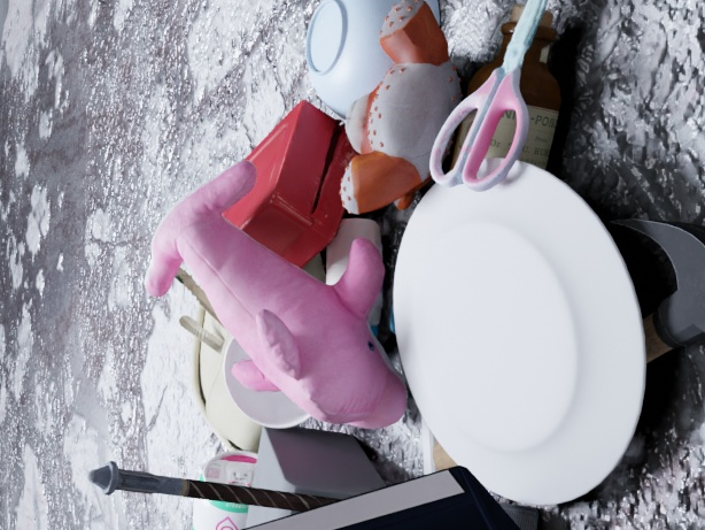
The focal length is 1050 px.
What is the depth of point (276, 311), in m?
0.807
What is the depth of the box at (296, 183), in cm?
97.9
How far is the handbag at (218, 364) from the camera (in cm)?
108.4
